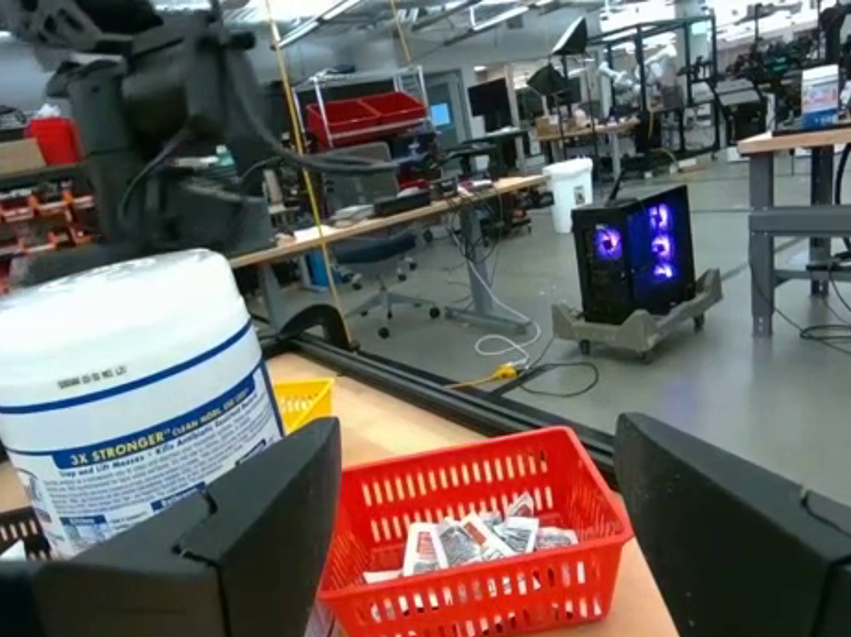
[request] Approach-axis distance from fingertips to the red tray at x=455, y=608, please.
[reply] 12.4 centimetres from the fingertips.
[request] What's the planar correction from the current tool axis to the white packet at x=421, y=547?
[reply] Shift 0.8 centimetres left and 17.4 centimetres down.
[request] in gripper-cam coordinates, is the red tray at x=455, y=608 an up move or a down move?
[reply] Nudge it down.
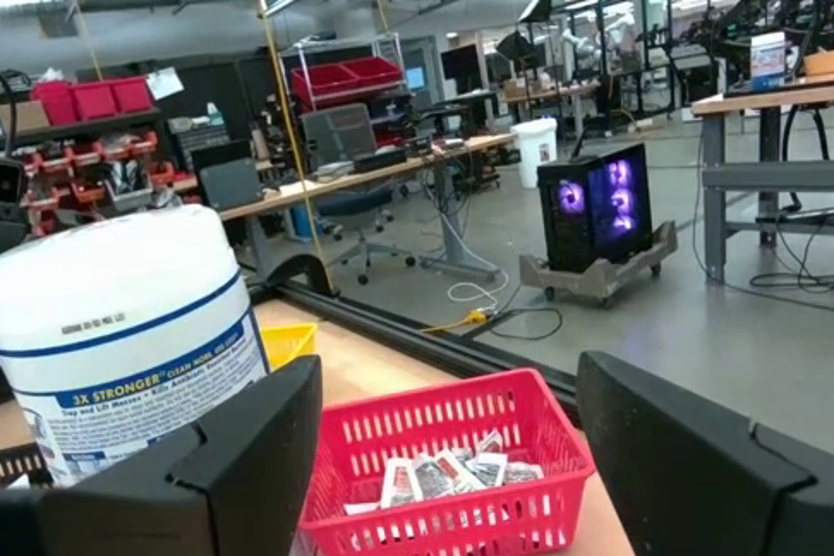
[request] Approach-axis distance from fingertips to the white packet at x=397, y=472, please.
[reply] 18.2 centimetres from the fingertips.
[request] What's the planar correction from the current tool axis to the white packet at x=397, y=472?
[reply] Shift 0.8 centimetres left and 17.6 centimetres down.
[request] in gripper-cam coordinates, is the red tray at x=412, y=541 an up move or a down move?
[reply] Nudge it down.
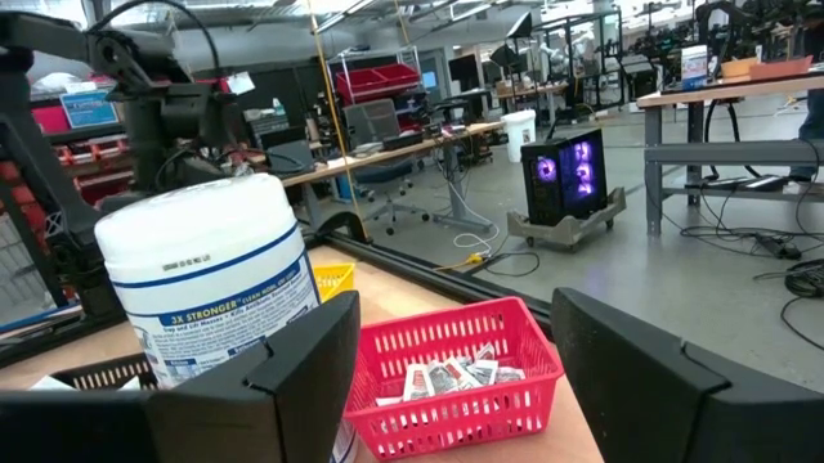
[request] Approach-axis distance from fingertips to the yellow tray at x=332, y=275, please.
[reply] 38.6 centimetres from the fingertips.
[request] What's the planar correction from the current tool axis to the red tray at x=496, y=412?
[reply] Shift 4.6 centimetres right and 15.6 centimetres down.
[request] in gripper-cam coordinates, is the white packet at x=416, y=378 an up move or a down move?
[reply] Nudge it down.
